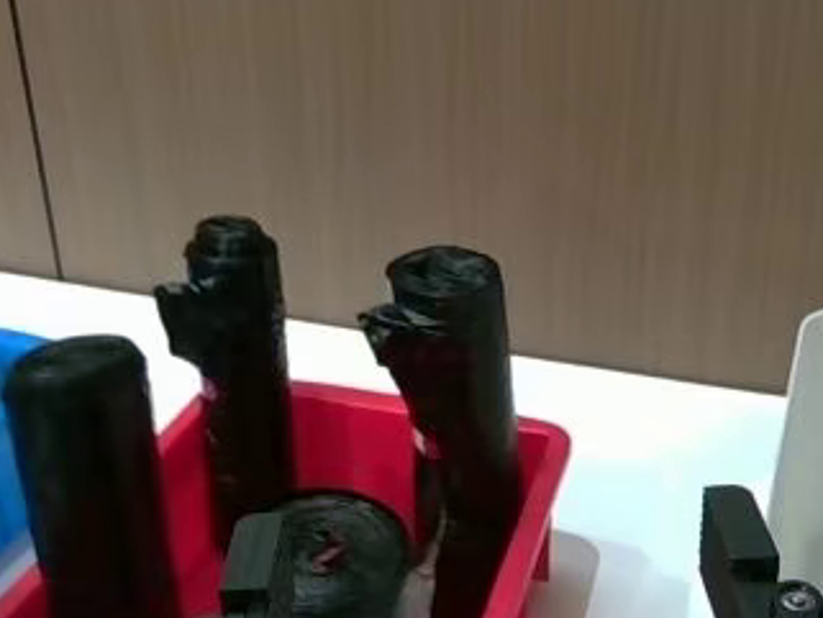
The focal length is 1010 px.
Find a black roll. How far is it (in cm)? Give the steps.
Location: (75, 398)
Endpoints: (39, 561), (168, 544)
Span in pixels = sqrt((168 - 39)^2 + (561 - 544)^2) = 130 px
True span: about 4.1 cm
Depth = focal length * true span / span in pixels = 1010 * 4.1 / 130 = 31.9 cm
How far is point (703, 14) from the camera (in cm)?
54.4
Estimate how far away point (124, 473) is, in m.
0.33
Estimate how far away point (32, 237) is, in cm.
75.1
